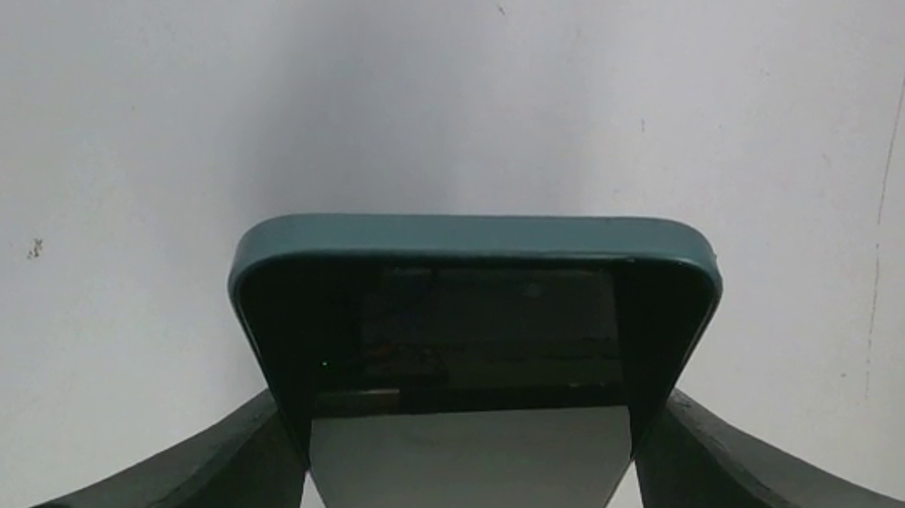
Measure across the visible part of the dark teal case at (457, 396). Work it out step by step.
Actual size ≈ 7.0 cm
Edge pixels: (272, 396), (667, 396)
Apparent size = 667 − 272 = 395 px
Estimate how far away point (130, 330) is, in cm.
25.0
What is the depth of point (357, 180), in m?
0.254
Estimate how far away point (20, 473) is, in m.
0.250
